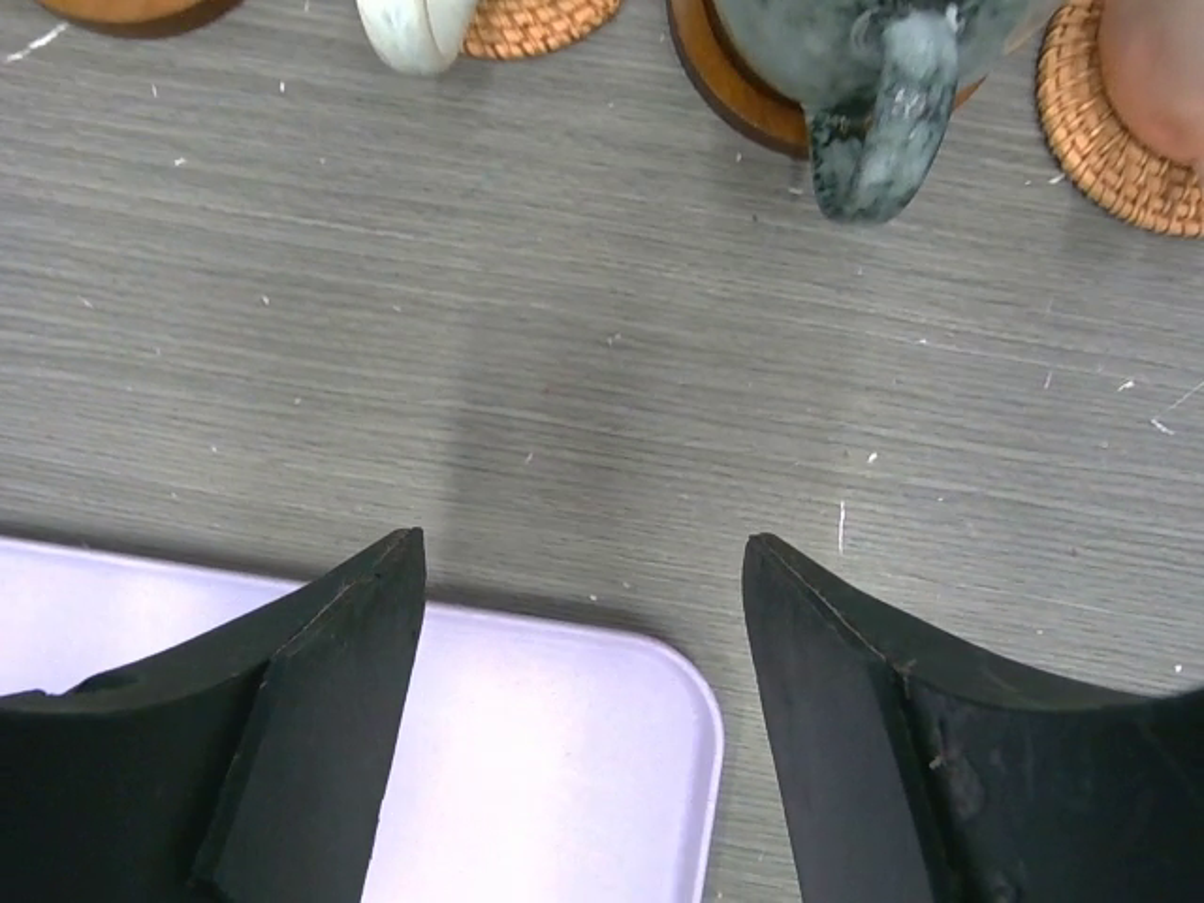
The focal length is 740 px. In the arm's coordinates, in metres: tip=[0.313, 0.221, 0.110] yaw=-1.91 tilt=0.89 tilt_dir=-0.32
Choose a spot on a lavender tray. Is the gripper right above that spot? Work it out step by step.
Lavender tray: pixel (587, 807)
Where the gripper would land: (594, 518)
Offset right in the picture ≈ -0.003 m
Offset up in the picture ≈ -0.097 m
Picture right, in the arm's axes = (cos(yaw), sin(yaw)) = (cos(-1.91), sin(-1.91)) = (-0.333, -0.943)
Picture up, in the arm's axes = (-sin(yaw), cos(yaw)) = (0.943, -0.333)
Move = offset right * picture right + offset up * picture up = -0.003 * (-0.333, -0.943) + (-0.097) * (0.943, -0.333) = (-0.090, 0.035) m
New position = tip + move = (0.313, 0.221) + (-0.090, 0.035) = (0.223, 0.256) m
Distance to move = sqrt((-0.090)^2 + 0.035^2) = 0.097 m
Lined up (within 0.02 m)? 0.097 >= 0.02, so no
